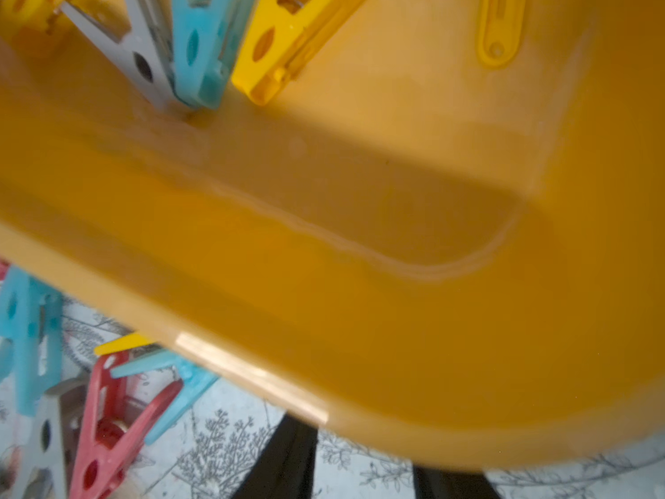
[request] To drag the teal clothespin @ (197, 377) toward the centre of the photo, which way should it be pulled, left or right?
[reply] Right
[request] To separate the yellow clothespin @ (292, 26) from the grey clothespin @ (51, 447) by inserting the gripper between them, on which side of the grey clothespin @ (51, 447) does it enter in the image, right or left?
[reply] Right
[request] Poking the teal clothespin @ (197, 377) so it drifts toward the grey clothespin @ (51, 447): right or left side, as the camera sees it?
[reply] Right
